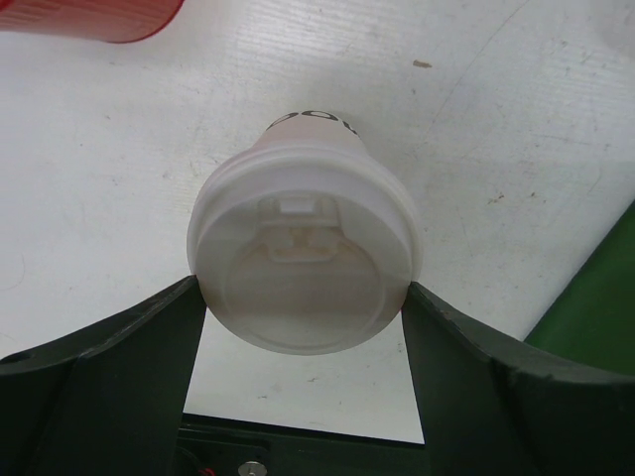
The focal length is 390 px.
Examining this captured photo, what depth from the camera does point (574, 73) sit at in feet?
0.838

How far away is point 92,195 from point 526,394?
31.7cm

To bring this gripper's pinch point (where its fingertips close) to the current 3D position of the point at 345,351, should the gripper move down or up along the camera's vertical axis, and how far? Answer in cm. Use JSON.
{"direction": "down", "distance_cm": 8.1}

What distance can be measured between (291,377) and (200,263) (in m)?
0.260

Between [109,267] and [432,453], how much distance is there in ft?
0.974

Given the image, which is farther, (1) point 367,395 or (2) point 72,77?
(1) point 367,395

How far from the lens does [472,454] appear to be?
3.14 inches

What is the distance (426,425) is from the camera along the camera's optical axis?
114 mm

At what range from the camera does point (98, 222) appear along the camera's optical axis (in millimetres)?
304

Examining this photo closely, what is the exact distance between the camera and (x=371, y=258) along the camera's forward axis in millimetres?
133

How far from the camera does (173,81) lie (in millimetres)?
262

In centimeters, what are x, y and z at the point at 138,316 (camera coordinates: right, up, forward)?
(-4.6, -2.0, 10.2)

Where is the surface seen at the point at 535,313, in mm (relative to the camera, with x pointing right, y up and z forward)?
(189, -61, 332)

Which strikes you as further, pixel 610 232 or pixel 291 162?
pixel 610 232

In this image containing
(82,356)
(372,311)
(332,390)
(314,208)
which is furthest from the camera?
(332,390)

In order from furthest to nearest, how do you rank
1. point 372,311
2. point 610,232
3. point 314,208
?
point 610,232
point 372,311
point 314,208

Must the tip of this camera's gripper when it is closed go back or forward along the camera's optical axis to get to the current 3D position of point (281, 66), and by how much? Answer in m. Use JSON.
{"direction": "forward", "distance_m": 0.108}

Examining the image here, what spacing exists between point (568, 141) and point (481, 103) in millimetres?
70

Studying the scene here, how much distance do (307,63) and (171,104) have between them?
0.320ft

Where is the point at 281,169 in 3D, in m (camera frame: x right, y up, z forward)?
(-0.011, 0.023, 0.124)

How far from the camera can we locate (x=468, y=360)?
0.269ft

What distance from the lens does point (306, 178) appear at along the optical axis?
0.399 ft

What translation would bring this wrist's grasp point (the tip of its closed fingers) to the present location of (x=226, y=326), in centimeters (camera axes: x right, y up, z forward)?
(-3.0, -1.6, 0.3)

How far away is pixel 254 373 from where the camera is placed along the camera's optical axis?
0.364 meters

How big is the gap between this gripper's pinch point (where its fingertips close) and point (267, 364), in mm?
234

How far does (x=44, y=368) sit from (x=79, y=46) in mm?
266

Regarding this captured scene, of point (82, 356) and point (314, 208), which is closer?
point (82, 356)
